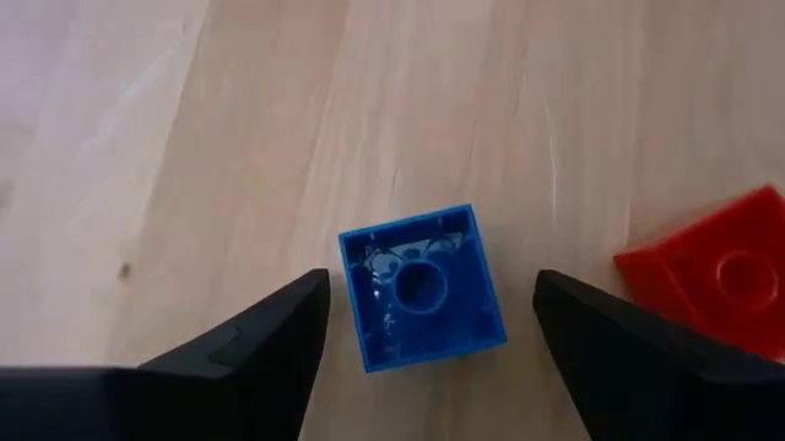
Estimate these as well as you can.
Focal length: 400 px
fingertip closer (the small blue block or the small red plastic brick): The small blue block.
